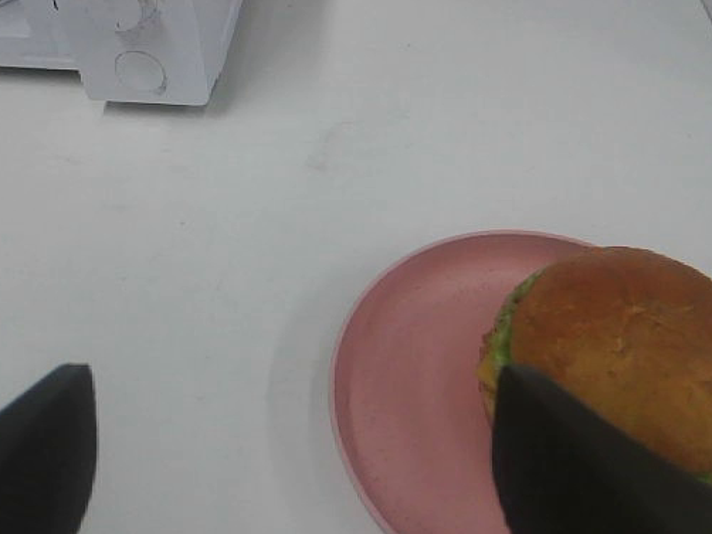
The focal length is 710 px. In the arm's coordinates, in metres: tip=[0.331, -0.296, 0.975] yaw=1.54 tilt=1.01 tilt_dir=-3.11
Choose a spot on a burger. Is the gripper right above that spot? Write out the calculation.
Burger: pixel (630, 349)
Where the gripper would land: below the image
Offset right in the image ≈ 0.119 m
Offset up in the image ≈ 0.080 m
Image right, in the arm's axes = (cos(yaw), sin(yaw)) = (cos(1.54), sin(1.54)) = (0.031, 1.000)
Image up, in the arm's axes = (-sin(yaw), cos(yaw)) = (-1.000, 0.031)
Move = offset right · image right + offset up · image up = 0.119 · (0.031, 1.000) + 0.080 · (-1.000, 0.031) = (-0.076, 0.121) m
New position = tip + move = (0.331, -0.296) + (-0.076, 0.121) = (0.255, -0.175) m
Length of the move = √((-0.076)² + 0.121²) = 0.143 m
Lined up (within 0.02 m)? 0.143 ≥ 0.02, so no
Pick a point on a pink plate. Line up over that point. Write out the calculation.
Pink plate: pixel (410, 385)
Where the gripper would land: below the image
Offset right in the image ≈ 0.044 m
Offset up in the image ≈ 0.109 m
Image right, in the arm's axes = (cos(yaw), sin(yaw)) = (cos(1.54), sin(1.54)) = (0.031, 1.000)
Image up, in the arm's axes = (-sin(yaw), cos(yaw)) = (-1.000, 0.031)
Move = offset right · image right + offset up · image up = 0.044 · (0.031, 1.000) + 0.109 · (-1.000, 0.031) = (-0.108, 0.047) m
New position = tip + move = (0.331, -0.296) + (-0.108, 0.047) = (0.223, -0.249) m
Length of the move = √((-0.108)² + 0.047²) = 0.118 m
Lined up before moving (within 0.02 m)? 0.118 ≥ 0.02, so no
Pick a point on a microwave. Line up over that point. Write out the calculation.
Microwave: pixel (170, 2)
Where the gripper would land: below the image
Offset right in the image ≈ -0.089 m
Offset up in the image ≈ 0.348 m
Image right, in the arm's axes = (cos(yaw), sin(yaw)) = (cos(1.54), sin(1.54)) = (0.031, 1.000)
Image up, in the arm's axes = (-sin(yaw), cos(yaw)) = (-1.000, 0.031)
Move = offset right · image right + offset up · image up = -0.089 · (0.031, 1.000) + 0.348 · (-1.000, 0.031) = (-0.351, -0.078) m
New position = tip + move = (0.331, -0.296) + (-0.351, -0.078) = (-0.020, -0.374) m
Length of the move = √((-0.351)² + (-0.078)²) = 0.360 m
Lined up before moving (within 0.02 m)? 0.360 ≥ 0.02, so no
